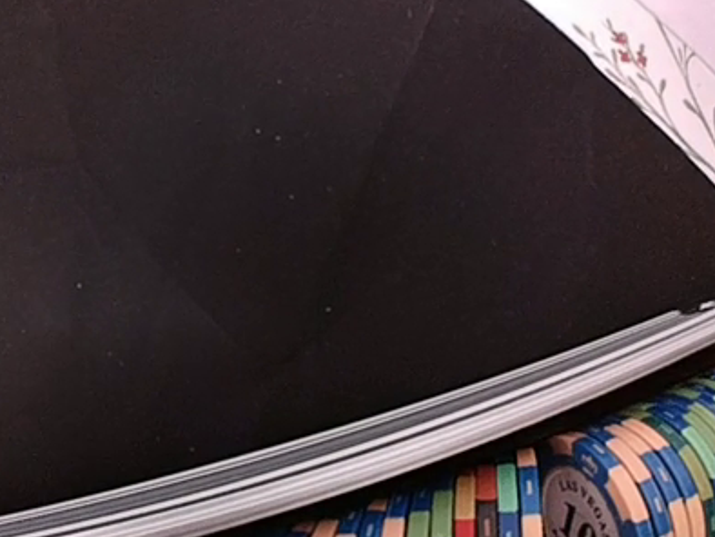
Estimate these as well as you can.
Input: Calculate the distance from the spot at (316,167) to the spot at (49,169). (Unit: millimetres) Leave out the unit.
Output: 54
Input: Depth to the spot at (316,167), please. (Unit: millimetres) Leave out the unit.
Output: 125
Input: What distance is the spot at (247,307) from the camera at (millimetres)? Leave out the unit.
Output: 118
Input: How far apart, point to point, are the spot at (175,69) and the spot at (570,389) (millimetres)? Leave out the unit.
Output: 99
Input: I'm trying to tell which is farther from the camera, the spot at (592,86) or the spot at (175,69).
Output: spot at (592,86)
